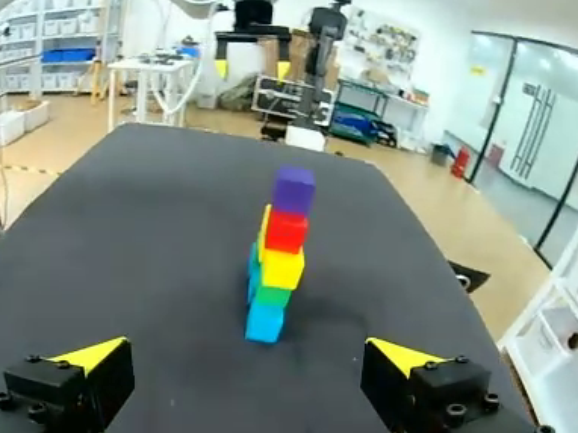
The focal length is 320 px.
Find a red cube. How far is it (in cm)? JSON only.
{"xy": [288, 227], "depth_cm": 25.4}
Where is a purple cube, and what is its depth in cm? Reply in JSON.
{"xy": [295, 188], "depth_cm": 25.4}
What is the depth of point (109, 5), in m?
2.899
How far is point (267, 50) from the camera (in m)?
3.406
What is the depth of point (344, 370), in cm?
27.6
